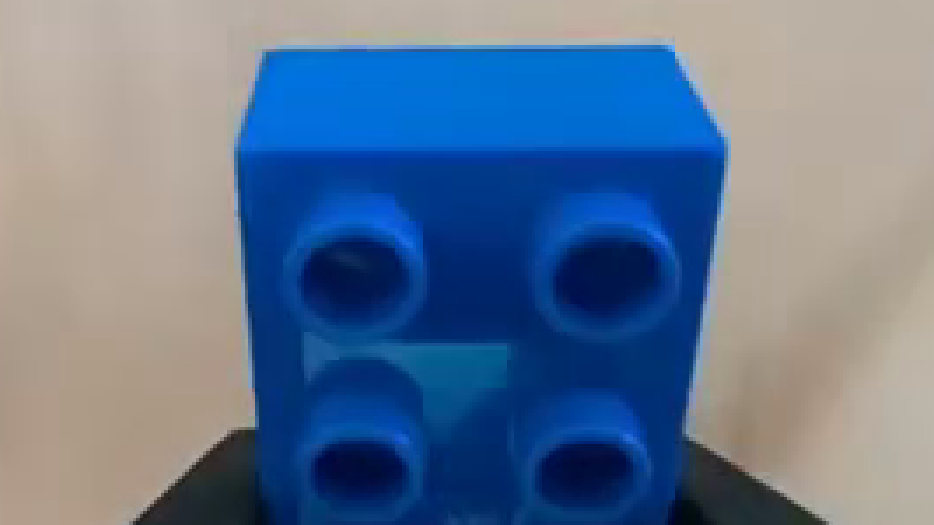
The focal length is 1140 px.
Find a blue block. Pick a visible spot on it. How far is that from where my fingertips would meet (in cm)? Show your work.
Where the fingertips would meet: at (453, 501), depth ≈ 11.0 cm
Blue block: at (473, 183), depth ≈ 7.3 cm
Forward = object depth - fingertip depth = 7.3 - 11.0 = -3.7 cm
Right of the fingertips ≈ -0.2 cm
Down from the fingertips ≈ -2.7 cm
Total distance = √(forward² + right² + down²) = √((-3.7)² + (-0.2)² + (-2.7)²) = 4.6 cm
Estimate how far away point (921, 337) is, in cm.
14.7
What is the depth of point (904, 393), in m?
0.147
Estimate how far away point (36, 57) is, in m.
0.149
